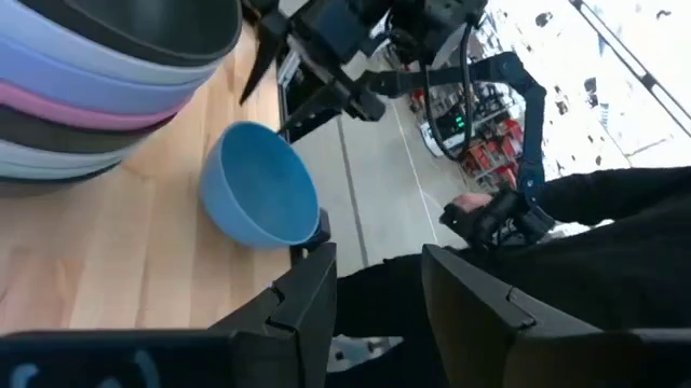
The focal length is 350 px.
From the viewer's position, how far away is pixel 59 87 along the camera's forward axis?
146 millimetres

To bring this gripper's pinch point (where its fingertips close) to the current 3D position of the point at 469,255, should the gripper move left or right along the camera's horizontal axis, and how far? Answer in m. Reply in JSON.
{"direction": "right", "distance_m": 0.186}

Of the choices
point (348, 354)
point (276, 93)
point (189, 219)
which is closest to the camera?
point (189, 219)

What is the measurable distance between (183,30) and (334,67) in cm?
14.5

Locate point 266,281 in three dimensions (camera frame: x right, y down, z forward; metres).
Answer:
(-0.097, 0.100, 0.413)

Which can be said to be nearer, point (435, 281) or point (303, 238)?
point (435, 281)

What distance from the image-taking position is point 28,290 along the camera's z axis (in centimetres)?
23.0

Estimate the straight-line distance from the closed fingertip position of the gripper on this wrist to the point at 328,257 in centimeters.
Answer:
2.2

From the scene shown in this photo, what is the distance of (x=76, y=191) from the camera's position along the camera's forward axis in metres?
0.280

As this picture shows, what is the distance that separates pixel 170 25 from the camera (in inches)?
9.31

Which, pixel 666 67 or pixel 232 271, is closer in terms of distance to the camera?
pixel 232 271

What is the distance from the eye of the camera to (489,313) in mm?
64

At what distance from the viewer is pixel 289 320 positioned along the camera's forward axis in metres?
0.060

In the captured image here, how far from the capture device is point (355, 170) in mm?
2950

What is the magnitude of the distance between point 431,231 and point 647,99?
2.341 meters

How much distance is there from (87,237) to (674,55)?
4.350 meters

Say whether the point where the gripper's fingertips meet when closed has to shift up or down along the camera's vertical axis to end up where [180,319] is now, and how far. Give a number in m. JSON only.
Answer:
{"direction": "down", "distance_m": 0.089}

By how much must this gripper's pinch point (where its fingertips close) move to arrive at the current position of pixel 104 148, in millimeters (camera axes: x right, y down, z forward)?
(-147, -47, 85)

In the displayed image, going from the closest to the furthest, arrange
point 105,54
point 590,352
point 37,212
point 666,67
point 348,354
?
point 590,352 → point 105,54 → point 37,212 → point 348,354 → point 666,67

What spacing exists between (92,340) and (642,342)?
0.055 meters

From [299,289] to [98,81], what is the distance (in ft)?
0.466

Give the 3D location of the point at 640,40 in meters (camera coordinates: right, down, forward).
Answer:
(2.749, -1.479, 3.256)

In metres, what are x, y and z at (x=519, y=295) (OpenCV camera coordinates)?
(0.034, 0.020, 0.070)

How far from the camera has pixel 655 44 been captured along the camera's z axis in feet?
10.388

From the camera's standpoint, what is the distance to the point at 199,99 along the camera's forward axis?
448 mm

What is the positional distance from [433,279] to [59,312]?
272mm

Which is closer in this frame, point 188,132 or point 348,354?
point 188,132
